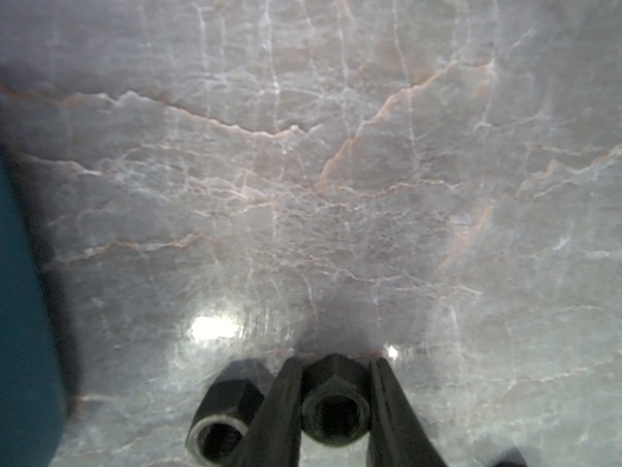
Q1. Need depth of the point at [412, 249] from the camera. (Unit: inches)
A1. 3.3 in

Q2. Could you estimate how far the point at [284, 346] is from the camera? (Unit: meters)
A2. 0.095 m

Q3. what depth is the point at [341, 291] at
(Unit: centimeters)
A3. 8.9 cm

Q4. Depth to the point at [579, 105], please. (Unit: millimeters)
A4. 71 mm

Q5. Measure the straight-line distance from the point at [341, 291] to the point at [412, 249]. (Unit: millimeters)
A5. 27 mm

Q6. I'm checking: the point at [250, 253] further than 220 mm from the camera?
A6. no

